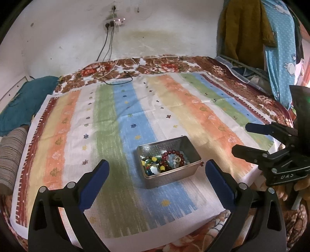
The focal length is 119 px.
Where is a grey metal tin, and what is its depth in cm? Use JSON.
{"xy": [175, 175], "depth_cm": 26.1}
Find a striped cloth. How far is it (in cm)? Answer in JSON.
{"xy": [116, 120], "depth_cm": 45.4}
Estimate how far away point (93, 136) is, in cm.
38.3
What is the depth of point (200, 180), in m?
0.281
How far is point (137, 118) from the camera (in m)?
0.467
